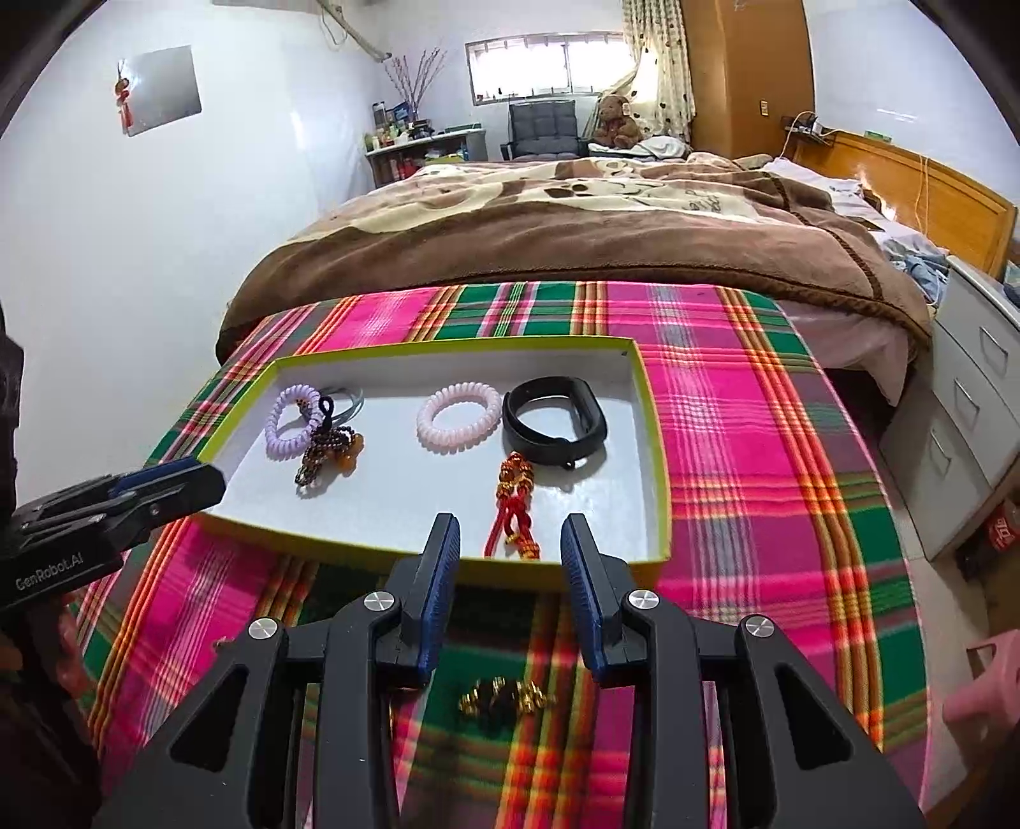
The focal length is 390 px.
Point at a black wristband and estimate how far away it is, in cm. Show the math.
Location: (543, 450)
Edge pixels: (510, 445), (596, 401)
Apparent span = sqrt((596 - 510)**2 + (445 - 401)**2) = 97 px
Real span ~ 5.3 cm
Depth = focal length * real span / apparent span = 390 * 5.3 / 97 = 21.3 cm
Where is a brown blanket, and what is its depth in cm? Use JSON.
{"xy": [702, 220], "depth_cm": 70.4}
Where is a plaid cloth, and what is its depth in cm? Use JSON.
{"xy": [784, 528], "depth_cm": 15.8}
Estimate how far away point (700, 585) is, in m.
0.150
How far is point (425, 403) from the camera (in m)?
0.247
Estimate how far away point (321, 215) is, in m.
1.793
